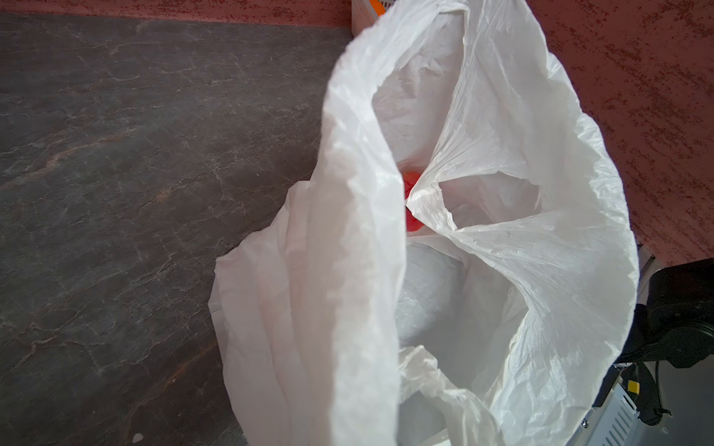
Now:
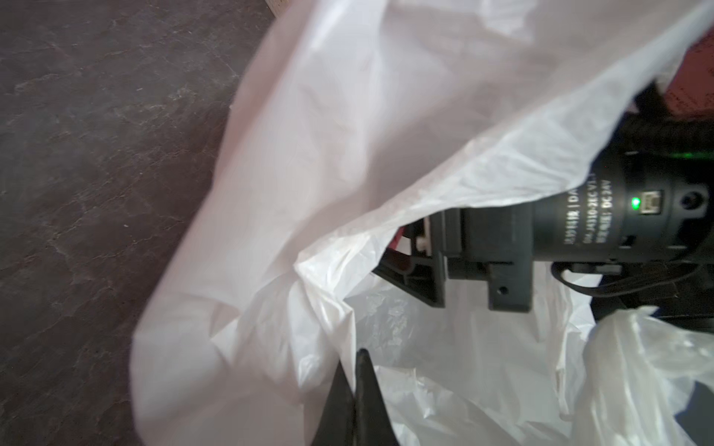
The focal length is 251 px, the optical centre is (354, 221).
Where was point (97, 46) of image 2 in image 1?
[259, 69]
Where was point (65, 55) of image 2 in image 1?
[241, 70]
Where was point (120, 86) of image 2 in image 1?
[268, 94]
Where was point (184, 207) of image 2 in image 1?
[294, 174]
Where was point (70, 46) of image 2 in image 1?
[244, 66]
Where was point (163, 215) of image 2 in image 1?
[280, 175]
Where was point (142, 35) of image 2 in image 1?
[286, 68]
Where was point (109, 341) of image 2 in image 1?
[235, 240]
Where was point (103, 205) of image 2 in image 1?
[246, 159]
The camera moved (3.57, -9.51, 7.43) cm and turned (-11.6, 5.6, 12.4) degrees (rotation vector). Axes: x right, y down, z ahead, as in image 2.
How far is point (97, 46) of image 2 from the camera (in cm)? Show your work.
Same point in image 1: (259, 69)
Lens distortion: small, but non-square pixels can throw off triangulation
Estimated depth ≈ 29.7 cm
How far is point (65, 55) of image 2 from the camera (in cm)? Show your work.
Same point in image 1: (241, 70)
Lens distortion: small, but non-square pixels can throw off triangulation
Estimated depth ≈ 28.2 cm
